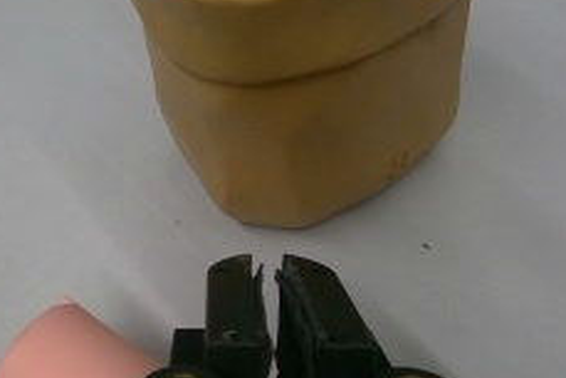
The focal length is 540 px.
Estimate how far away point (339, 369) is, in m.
0.072
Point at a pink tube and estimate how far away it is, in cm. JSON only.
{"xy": [60, 376], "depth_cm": 11.0}
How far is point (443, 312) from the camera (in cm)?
13.9
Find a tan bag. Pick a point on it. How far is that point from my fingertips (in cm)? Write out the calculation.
Where the fingertips would meet: at (254, 290), depth ~ 11.2 cm
Tan bag: at (300, 100), depth ~ 11.1 cm
Ahead = object depth - fingertip depth = 11.1 - 11.2 = -0.1 cm
Right of the fingertips ~ 0.9 cm
Down from the fingertips ~ -3.9 cm
Distance = sqrt(ahead**2 + right**2 + down**2) = sqrt((-0.1)**2 + 0.9**2 + (-3.9)**2) = 4.0 cm
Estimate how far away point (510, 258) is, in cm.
14.3
